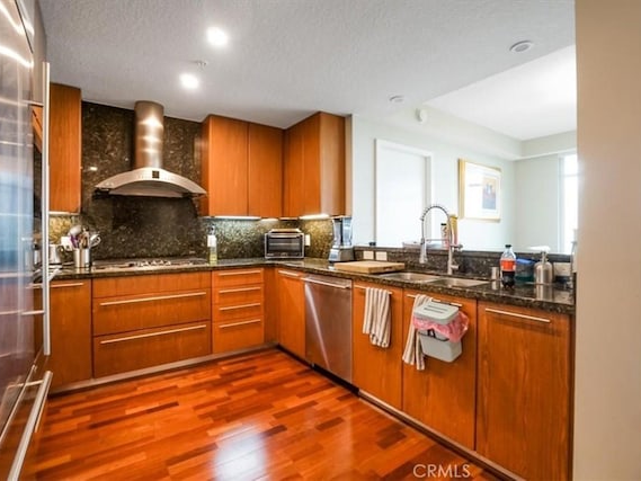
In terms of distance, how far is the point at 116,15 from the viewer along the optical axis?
1.76 meters

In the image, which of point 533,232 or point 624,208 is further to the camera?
point 533,232

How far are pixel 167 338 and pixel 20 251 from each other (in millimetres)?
1963

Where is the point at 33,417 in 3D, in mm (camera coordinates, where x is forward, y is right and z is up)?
(1021, -917, -564)

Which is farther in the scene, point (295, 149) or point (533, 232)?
point (533, 232)

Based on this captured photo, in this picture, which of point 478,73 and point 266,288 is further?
point 266,288

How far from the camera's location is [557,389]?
53.5 inches

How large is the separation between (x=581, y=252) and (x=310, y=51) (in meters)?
1.91

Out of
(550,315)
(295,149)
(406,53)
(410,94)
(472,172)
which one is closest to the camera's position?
(550,315)

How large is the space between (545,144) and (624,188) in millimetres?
5098

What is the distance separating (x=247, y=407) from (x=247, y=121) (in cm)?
279

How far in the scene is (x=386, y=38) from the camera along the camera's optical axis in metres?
2.03

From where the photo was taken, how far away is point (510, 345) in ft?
4.95

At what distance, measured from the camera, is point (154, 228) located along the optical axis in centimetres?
328

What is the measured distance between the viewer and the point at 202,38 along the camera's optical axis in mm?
1990

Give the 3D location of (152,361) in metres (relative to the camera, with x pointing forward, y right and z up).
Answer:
(2.68, -1.39, -1.00)

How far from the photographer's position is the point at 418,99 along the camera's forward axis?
2983mm

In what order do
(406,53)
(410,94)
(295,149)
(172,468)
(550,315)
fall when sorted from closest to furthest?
(550,315)
(172,468)
(406,53)
(410,94)
(295,149)

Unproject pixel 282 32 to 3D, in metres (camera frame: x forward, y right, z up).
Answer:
(1.94, -0.23, 1.25)

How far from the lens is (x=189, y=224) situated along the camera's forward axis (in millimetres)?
3482

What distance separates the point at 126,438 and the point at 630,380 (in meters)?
2.41

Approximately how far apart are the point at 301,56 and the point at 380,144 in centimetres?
161

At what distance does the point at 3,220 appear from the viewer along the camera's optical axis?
2.57 ft
